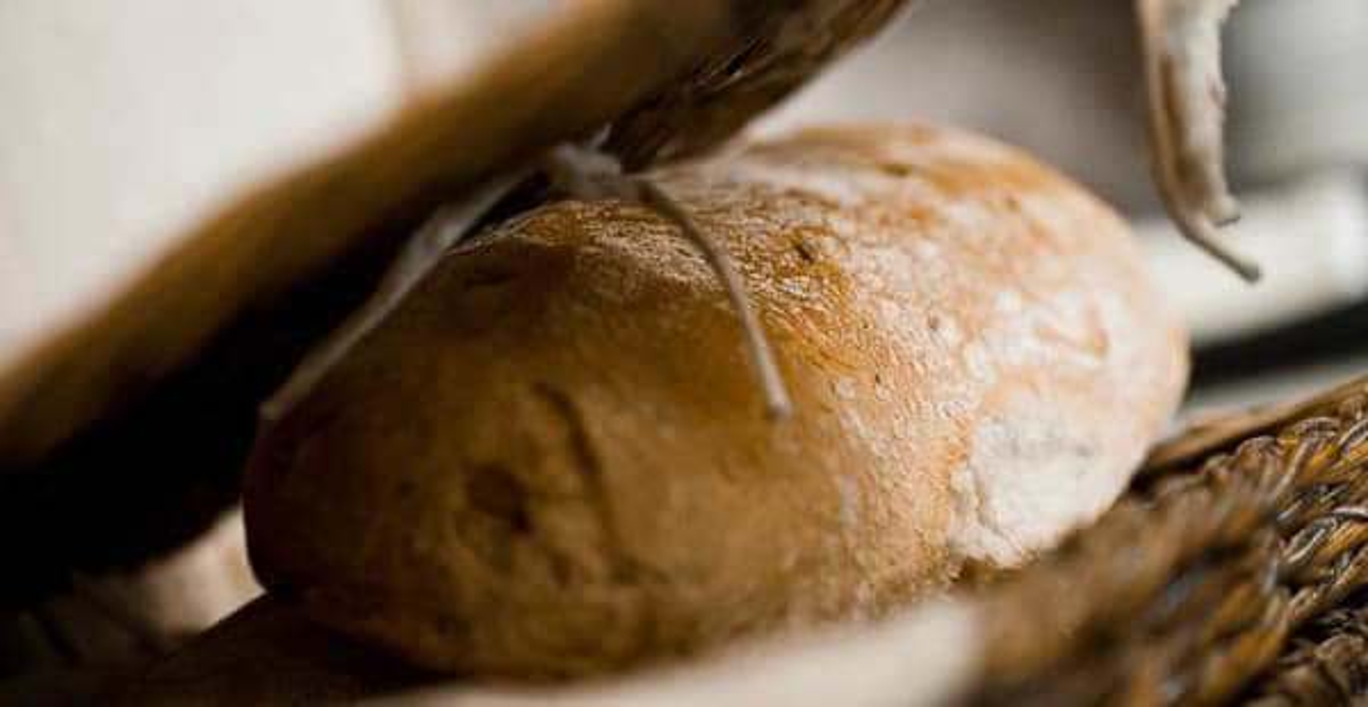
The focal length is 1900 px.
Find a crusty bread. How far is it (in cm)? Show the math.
Pixel: (664, 441)
Opposite edges: (254, 537), (1157, 297)
Apparent span = sqrt((1157 - 254)^2 + (537 - 297)^2) = 934 px
Actual span ≈ 21.0 cm
Distance = focal length * actual span / apparent span = 1900 * 21.0 / 934 = 42.7 cm
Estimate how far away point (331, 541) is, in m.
0.401
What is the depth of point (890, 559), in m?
0.434
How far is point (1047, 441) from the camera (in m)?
0.502
